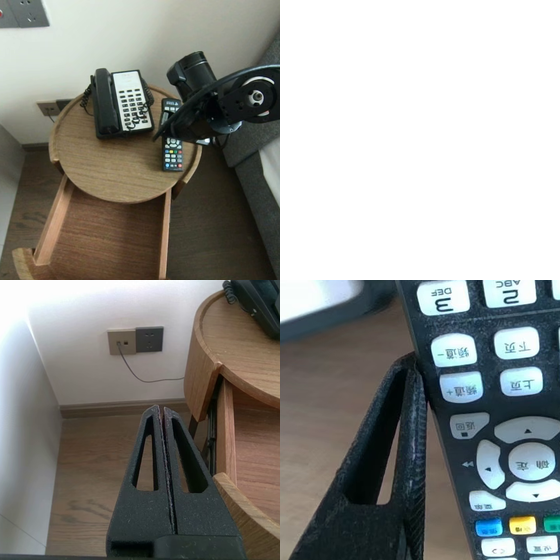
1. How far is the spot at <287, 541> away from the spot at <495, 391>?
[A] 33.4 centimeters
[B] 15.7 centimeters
[B] 15.7 centimeters
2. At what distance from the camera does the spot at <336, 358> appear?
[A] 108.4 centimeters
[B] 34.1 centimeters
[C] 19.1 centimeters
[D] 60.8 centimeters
[C] 19.1 centimeters
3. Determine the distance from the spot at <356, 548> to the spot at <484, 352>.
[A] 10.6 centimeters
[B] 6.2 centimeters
[B] 6.2 centimeters
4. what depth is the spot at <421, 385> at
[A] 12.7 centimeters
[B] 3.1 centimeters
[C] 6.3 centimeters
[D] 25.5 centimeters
[A] 12.7 centimeters
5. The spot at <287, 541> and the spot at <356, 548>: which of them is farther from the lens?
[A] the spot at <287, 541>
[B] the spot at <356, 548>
[A] the spot at <287, 541>
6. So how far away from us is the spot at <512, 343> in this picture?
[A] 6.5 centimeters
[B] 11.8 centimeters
[B] 11.8 centimeters
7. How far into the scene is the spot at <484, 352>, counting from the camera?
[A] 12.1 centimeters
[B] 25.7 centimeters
[A] 12.1 centimeters
